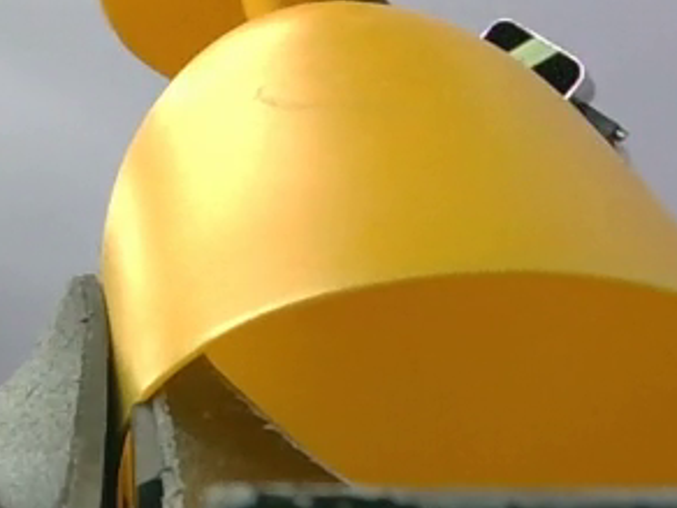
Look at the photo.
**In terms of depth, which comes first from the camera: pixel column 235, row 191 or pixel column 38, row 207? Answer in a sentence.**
Pixel column 235, row 191 sits closer.

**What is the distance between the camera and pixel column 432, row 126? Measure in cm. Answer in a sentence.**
Its depth is about 12.5 centimetres.

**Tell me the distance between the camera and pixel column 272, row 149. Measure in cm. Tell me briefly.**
Around 12.4 centimetres.

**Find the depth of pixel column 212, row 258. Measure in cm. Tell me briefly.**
Estimated at 11.3 centimetres.

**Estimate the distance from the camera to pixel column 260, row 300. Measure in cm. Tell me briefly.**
Around 10.4 centimetres.

